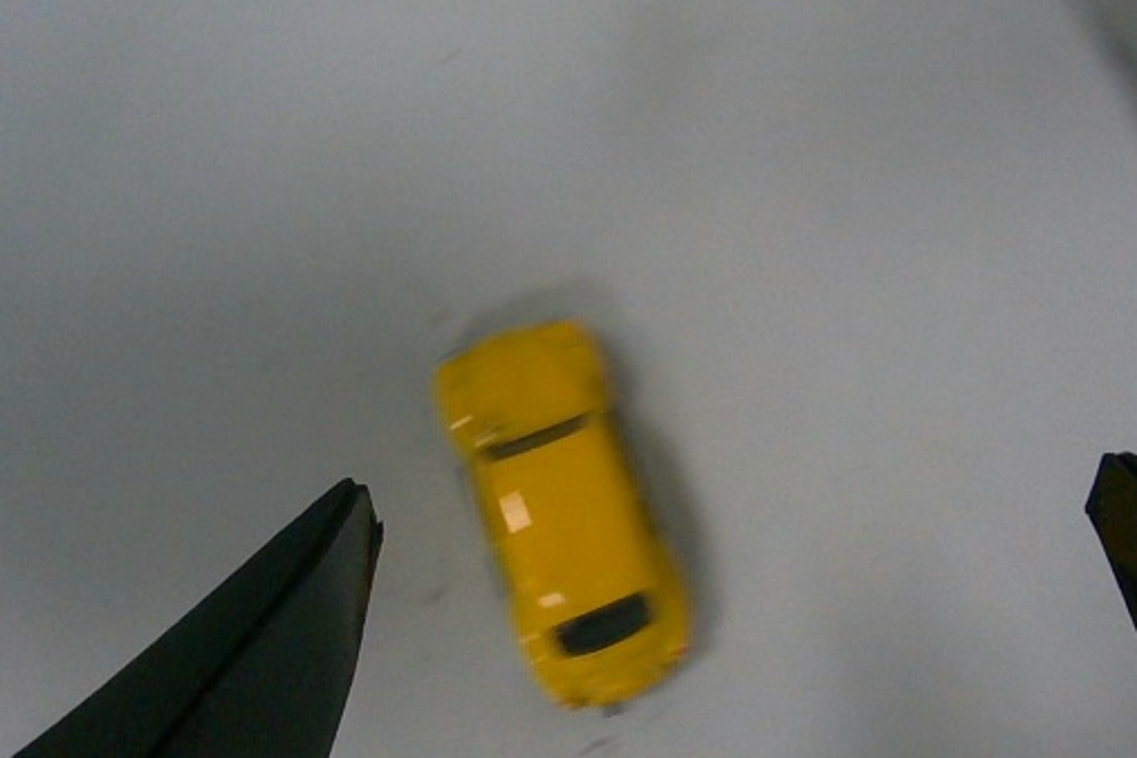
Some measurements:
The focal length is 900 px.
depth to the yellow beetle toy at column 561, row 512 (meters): 0.244
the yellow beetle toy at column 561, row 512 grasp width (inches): 1.7
